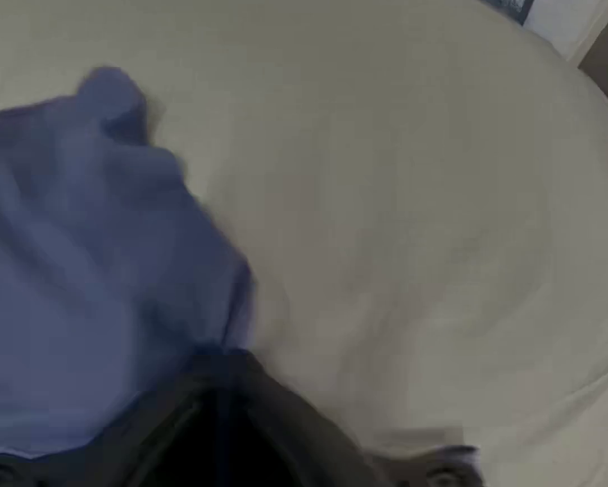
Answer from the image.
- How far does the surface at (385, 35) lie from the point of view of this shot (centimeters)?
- roughly 23.8 cm
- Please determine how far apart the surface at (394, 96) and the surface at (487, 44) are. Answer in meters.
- roughly 0.289 m
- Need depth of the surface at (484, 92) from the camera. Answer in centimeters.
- roughly 24.5 cm
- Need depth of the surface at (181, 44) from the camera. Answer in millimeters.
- roughly 163 mm
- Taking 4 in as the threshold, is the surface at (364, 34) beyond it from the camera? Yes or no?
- yes
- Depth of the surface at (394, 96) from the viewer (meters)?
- roughly 0.194 m
